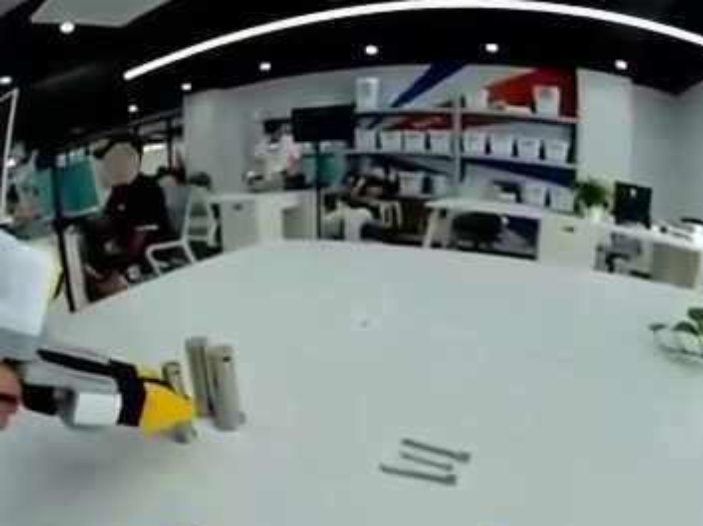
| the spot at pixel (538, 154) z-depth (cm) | 493 |
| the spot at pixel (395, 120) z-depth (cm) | 560 |
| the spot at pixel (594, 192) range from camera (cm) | 299 |
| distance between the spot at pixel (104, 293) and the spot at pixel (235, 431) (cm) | 214 |
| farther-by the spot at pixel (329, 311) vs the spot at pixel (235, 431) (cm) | 28 |
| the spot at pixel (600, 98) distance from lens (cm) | 461 |
